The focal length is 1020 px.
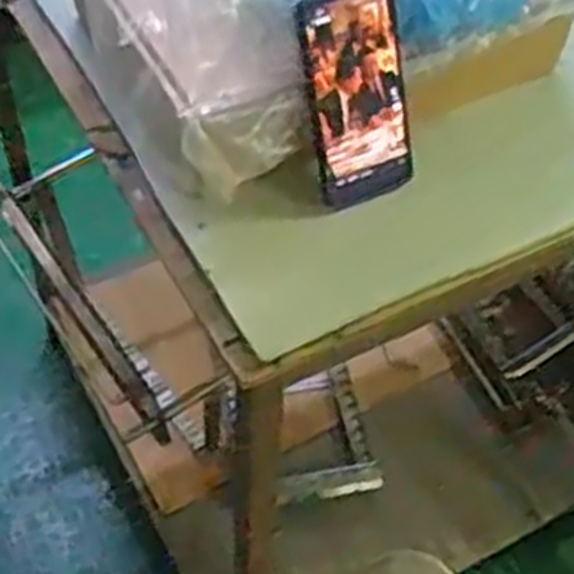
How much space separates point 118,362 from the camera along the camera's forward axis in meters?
1.33

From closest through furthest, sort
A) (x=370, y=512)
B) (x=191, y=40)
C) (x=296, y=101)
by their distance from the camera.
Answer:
(x=191, y=40) → (x=296, y=101) → (x=370, y=512)

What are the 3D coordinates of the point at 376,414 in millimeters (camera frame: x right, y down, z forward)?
(131, 186, 1478)

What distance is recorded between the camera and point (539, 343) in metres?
1.53

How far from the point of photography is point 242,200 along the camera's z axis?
0.77 meters

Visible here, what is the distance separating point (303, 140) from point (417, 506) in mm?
822

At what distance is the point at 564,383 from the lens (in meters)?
1.52

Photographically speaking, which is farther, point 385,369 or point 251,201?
point 385,369

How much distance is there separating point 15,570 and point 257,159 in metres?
0.90

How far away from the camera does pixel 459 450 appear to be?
148.8 centimetres

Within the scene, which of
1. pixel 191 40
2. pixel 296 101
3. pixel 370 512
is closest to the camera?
pixel 191 40

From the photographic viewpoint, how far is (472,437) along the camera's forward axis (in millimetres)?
1498

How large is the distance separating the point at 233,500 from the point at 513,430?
0.44m

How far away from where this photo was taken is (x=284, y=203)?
30.94 inches

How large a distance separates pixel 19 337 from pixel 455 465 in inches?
26.85

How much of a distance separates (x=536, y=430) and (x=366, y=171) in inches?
32.85

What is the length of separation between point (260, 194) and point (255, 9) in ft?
0.44

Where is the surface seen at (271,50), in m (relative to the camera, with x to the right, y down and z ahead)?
(-0.011, -0.170, 0.737)

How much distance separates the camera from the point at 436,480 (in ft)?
4.80

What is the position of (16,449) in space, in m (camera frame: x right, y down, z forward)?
(-0.397, 0.239, 1.512)

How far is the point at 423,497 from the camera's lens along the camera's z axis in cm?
145.1

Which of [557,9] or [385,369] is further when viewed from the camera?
[385,369]
